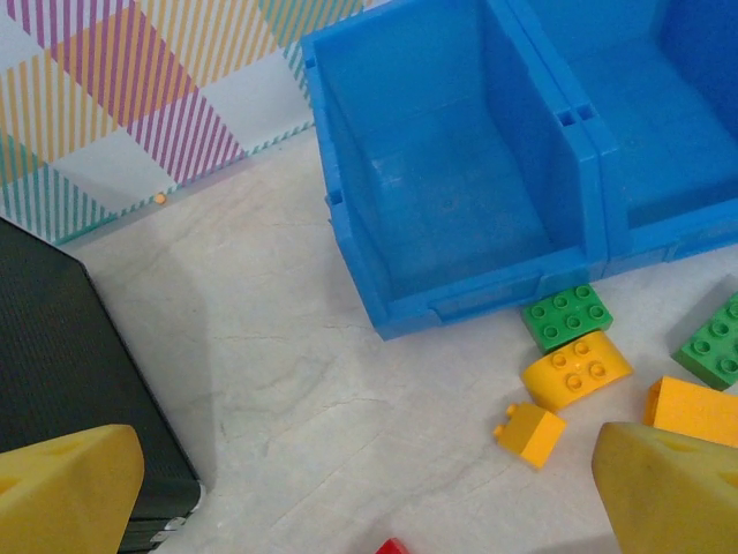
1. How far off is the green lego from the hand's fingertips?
249 mm
